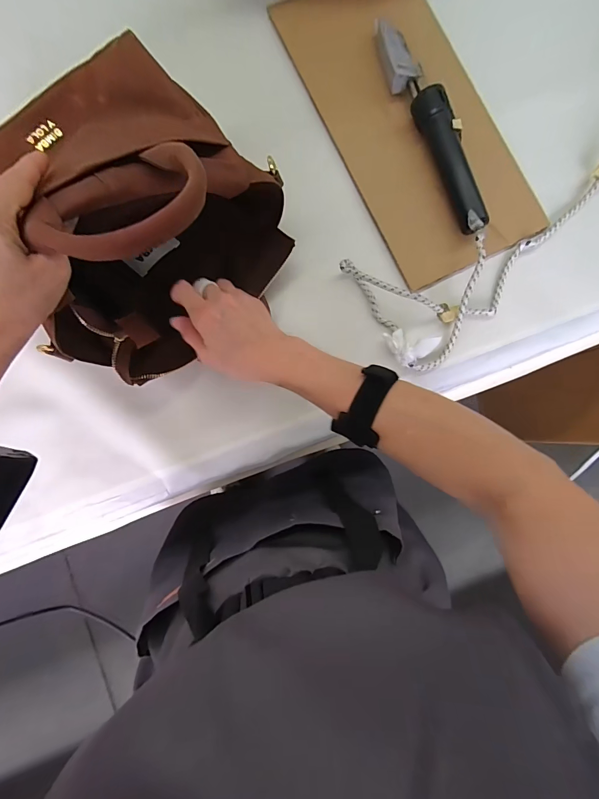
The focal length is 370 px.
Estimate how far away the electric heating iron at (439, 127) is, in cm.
42.9
